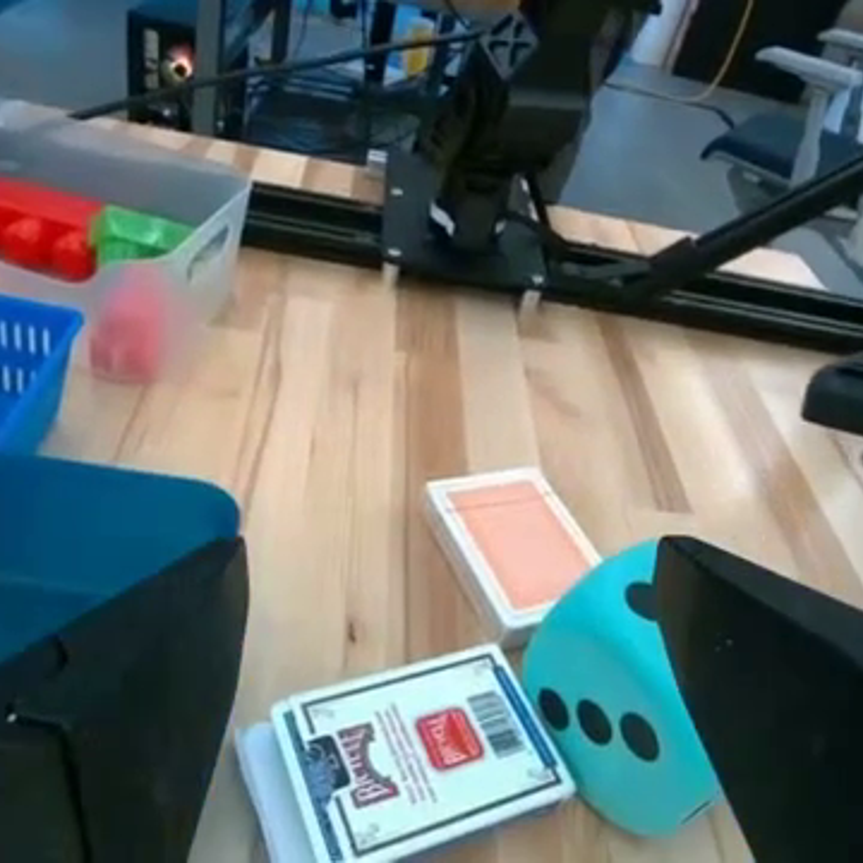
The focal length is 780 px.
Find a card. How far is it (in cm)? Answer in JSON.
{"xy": [418, 746], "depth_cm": 28.3}
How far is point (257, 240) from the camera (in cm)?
57.2
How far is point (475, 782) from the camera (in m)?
0.277
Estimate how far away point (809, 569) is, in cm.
42.2
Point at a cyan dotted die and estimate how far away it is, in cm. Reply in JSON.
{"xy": [598, 679], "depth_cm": 27.0}
